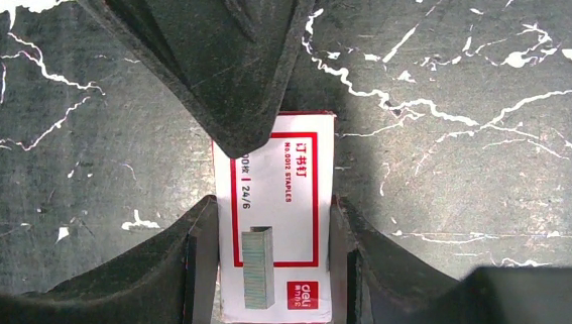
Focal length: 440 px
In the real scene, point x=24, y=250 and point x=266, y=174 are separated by 13 centimetres, point to point.
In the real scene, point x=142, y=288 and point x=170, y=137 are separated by 11 centimetres, point to point.
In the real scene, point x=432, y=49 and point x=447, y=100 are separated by 2 centimetres, point to point.
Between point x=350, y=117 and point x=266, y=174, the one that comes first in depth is point x=266, y=174.
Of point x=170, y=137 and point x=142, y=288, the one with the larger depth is point x=170, y=137.
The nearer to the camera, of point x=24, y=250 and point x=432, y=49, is point x=432, y=49.
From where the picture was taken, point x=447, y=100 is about 17 centimetres away.
